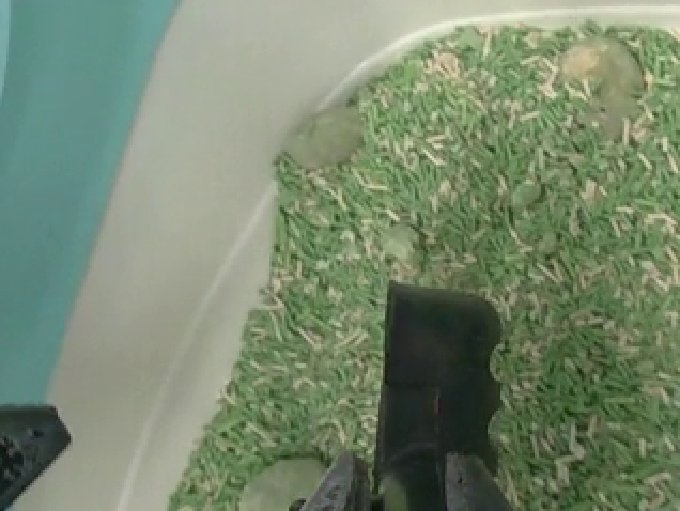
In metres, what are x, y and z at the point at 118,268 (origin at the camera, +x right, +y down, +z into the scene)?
(-0.070, 0.005, 0.281)

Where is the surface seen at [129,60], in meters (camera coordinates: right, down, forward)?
(-0.061, -0.057, 0.265)

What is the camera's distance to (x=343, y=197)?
0.311m

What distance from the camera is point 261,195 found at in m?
0.320

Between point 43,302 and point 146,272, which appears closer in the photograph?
point 43,302

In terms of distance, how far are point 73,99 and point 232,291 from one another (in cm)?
9.7

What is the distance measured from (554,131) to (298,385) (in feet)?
0.420

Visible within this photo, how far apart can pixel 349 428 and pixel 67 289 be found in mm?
104

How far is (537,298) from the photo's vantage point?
0.273 metres

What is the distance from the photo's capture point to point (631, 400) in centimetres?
24.4

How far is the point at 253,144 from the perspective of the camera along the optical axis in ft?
1.021

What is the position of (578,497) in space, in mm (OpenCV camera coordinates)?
(71, 72, 237)

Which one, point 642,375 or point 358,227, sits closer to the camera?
point 642,375

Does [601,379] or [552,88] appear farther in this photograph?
[552,88]

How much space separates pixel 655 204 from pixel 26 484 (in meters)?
0.194

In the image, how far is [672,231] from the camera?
254mm

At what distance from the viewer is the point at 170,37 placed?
0.275 metres

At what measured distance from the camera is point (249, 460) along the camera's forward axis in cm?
30.2

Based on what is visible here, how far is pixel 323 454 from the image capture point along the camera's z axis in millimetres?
296

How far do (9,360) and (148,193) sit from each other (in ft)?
0.232

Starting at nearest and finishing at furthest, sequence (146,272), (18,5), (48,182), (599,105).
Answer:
(18,5) → (48,182) → (599,105) → (146,272)

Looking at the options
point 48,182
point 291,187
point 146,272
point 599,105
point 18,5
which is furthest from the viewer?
point 291,187

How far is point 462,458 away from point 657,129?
0.161 meters
